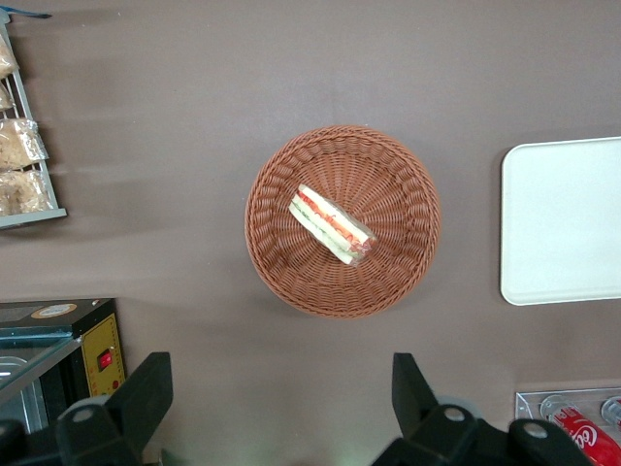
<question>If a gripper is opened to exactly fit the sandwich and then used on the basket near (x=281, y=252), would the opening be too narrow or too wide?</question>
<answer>too narrow</answer>
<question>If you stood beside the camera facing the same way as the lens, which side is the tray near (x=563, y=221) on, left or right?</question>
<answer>right</answer>
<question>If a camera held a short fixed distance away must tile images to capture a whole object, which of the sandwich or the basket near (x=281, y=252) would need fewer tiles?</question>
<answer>the sandwich</answer>
